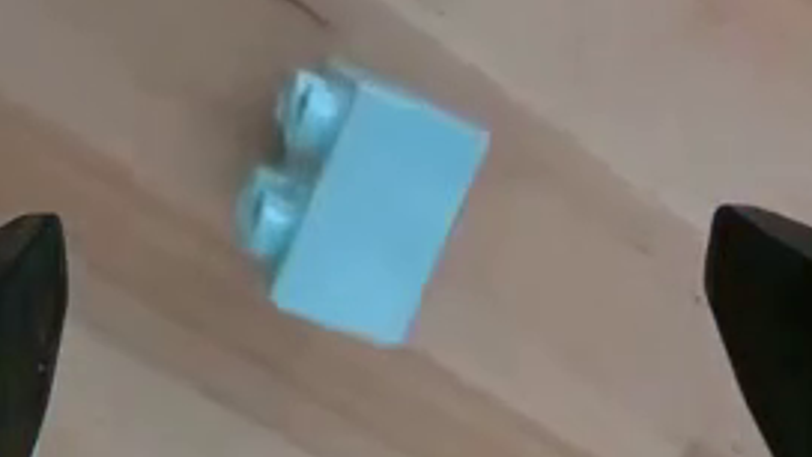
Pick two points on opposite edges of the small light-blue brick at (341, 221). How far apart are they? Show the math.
Physical size ≈ 3.3 cm
Opposite edges: (299, 318), (399, 88)
Size in the image = √((399 − 299)² + (318 − 88)²) = 251 px
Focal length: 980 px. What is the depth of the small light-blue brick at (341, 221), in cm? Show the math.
Depth = focal length × physical size ÷ size in the image = 980 × 3.3 ÷ 251 = 12.9 cm
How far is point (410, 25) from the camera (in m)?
0.16
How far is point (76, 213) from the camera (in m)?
0.16
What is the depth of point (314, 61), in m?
0.16
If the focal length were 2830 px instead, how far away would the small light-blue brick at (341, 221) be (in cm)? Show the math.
Depth = focal length × physical size ÷ size in the image = 2830 × 3.3 ÷ 251 = 37.2 cm
